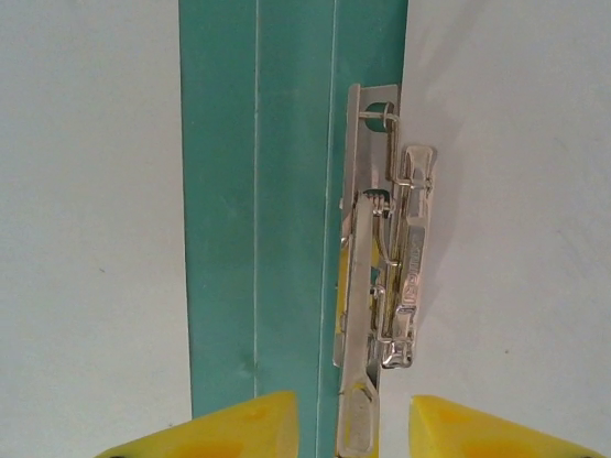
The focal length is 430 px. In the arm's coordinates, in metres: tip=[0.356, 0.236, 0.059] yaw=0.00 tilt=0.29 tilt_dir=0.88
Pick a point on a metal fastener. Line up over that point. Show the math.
Metal fastener: pixel (380, 277)
Spot straight below the gripper: (331, 341)
Offset right in the image ≈ 0.015 m
Offset up in the image ≈ 0.019 m
Image right, in the arm's axes = (cos(yaw), sin(yaw)) = (cos(0.00), sin(0.00)) = (1.000, 0.000)
Image up, in the arm's axes = (-sin(yaw), cos(yaw)) = (0.000, 1.000)
Move = offset right × image right + offset up × image up = 0.015 × (1.000, 0.000) + 0.019 × (0.000, 1.000) = (0.015, 0.019) m
New position = tip + move = (0.356, 0.236) + (0.015, 0.019) = (0.371, 0.255) m
Distance to move = √(0.015² + 0.019²) = 0.024 m
Lined up before the move (within 0.02 m)? 0.024 ≥ 0.02, so no
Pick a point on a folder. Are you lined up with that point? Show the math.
Folder: pixel (253, 200)
Spot straight below the gripper: (331, 341)
Offset right in the image ≈ -0.020 m
Offset up in the image ≈ 0.043 m
Image right, in the arm's axes = (cos(yaw), sin(yaw)) = (cos(0.00), sin(0.00)) = (1.000, 0.000)
Image up, in the arm's axes = (-sin(yaw), cos(yaw)) = (0.000, 1.000)
Move = offset right × image right + offset up × image up = -0.020 × (1.000, 0.000) + 0.043 × (0.000, 1.000) = (-0.020, 0.043) m
New position = tip + move = (0.356, 0.236) + (-0.020, 0.043) = (0.336, 0.279) m
Distance to move = √((-0.020)² + 0.043²) = 0.047 m
Lined up (within 0.02 m)? 0.047 ≥ 0.02, so no
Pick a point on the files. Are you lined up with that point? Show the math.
Files: pixel (551, 200)
Spot straight below the gripper: (331, 341)
Offset right in the image ≈ 0.073 m
Offset up in the image ≈ 0.041 m
Image right, in the arm's axes = (cos(yaw), sin(yaw)) = (cos(0.00), sin(0.00)) = (1.000, 0.000)
Image up, in the arm's axes = (-sin(yaw), cos(yaw)) = (0.000, 1.000)
Move = offset right × image right + offset up × image up = 0.073 × (1.000, 0.000) + 0.041 × (0.000, 1.000) = (0.073, 0.041) m
New position = tip + move = (0.356, 0.236) + (0.073, 0.041) = (0.429, 0.277) m
Distance to move = √(0.073² + 0.041²) = 0.084 m
Lined up (within 0.02 m)? 0.084 ≥ 0.02, so no
